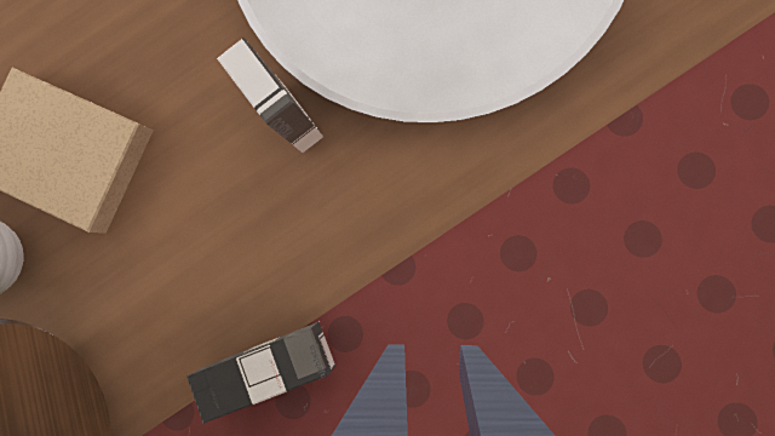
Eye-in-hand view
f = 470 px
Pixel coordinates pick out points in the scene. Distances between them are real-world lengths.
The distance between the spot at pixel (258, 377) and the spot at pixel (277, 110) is 0.108 metres.
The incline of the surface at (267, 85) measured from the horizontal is 1°.
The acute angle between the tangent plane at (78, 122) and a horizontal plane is 0°.
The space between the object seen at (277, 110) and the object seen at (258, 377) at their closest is 0.076 metres.
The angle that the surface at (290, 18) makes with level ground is 17°.
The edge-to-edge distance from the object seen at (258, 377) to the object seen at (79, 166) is 0.077 metres.
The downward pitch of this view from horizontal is 85°.
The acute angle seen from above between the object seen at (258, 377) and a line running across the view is 21°.
